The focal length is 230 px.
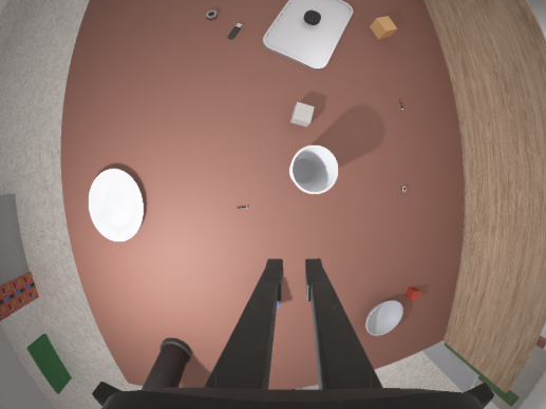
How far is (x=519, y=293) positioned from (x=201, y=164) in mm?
854

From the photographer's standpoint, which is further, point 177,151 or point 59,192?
point 59,192

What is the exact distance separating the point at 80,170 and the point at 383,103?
788 mm

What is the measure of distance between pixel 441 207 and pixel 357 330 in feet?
1.371

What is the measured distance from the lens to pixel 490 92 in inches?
13.90

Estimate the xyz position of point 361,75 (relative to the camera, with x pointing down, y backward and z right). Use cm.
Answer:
(-31.2, -46.8, 21.2)

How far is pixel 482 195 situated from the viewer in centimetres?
45.8

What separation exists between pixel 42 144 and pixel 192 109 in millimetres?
2003

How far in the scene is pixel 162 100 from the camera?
17.62 inches

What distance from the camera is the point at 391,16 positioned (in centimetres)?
44.7

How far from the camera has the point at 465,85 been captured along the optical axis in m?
0.436

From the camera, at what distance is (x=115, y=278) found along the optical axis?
0.489 m

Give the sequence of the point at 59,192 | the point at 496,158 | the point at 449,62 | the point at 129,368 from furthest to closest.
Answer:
the point at 59,192 → the point at 129,368 → the point at 449,62 → the point at 496,158

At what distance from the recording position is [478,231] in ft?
1.569

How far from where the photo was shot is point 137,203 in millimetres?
459

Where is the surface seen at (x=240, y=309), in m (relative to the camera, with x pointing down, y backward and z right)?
(0.254, -0.517, -0.081)

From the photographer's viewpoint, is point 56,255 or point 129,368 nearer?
point 129,368
